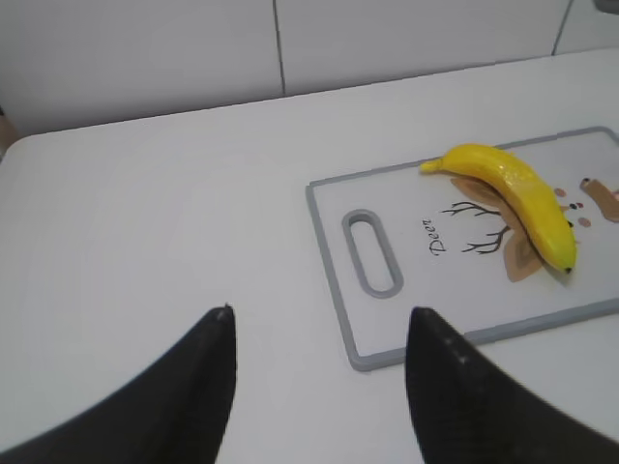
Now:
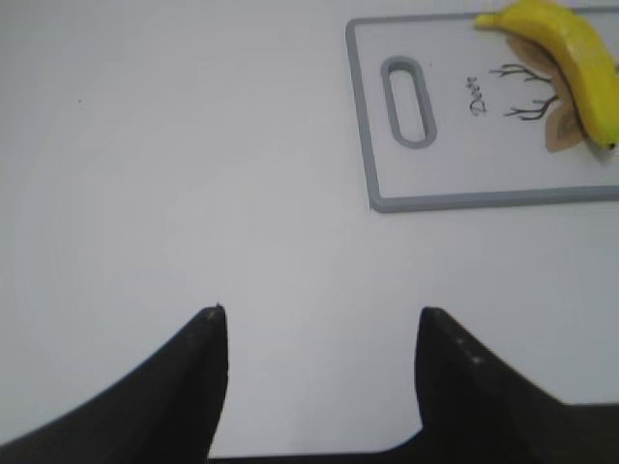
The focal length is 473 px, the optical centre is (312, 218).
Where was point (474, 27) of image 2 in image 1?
[420, 173]
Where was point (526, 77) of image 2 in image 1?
[476, 213]
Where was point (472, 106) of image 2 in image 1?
[431, 247]
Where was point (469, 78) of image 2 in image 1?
[424, 221]
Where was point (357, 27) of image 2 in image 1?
[315, 188]
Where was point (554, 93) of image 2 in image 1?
[505, 224]
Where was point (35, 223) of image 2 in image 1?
[17, 438]
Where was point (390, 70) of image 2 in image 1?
[350, 223]
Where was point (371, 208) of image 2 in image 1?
[352, 366]
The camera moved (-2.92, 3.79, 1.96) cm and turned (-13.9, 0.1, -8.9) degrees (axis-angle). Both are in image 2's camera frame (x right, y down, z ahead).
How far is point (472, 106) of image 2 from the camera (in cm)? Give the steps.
Match in image 1: (431, 247)
Lens distortion: small
Without the rotation = (431, 247) rotated by (13.9, -0.1, 8.9) degrees = (434, 150)
Disparity in y = 150 - 106 = 44 px
Pixels from centre = 150 - 218 = -68 px
Depth = (focal length * move down - pixels from centre * move ahead) / disparity = (473 * 3.79 - (-68) * 1.96) / 44 = (1792.67 - (-133.28)) / 44 = 1925.95 / 44 = 43.8 cm
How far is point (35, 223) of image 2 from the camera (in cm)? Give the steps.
Match in image 1: (17, 438)
Lens distortion: small
Without the rotation = (17, 438) rotated by (13.9, -0.1, 8.9) degrees = (15, 267)
Disparity in y = 267 - 223 = 44 px
Pixels from centre = 267 - 218 = 49 px
Depth = (focal length * move down - pixels from centre * move ahead) / disparity = (473 * 3.79 - 49 * 1.96) / 44 = (1792.67 - 96.04) / 44 = 1696.63 / 44 = 38.6 cm
